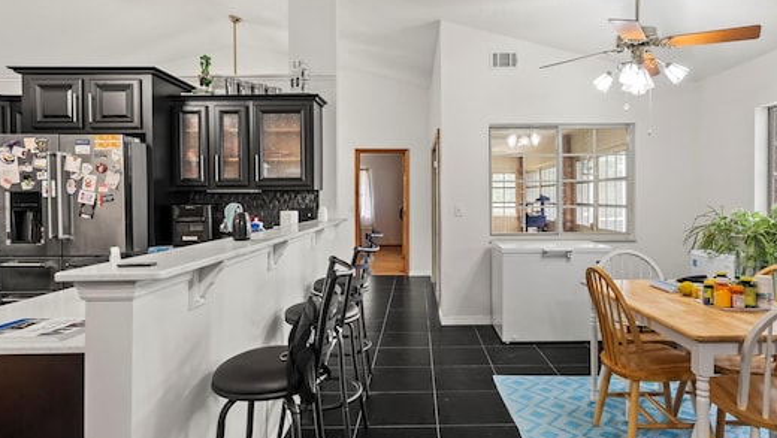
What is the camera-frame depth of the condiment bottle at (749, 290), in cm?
232.2
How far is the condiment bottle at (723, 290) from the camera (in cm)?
234.8
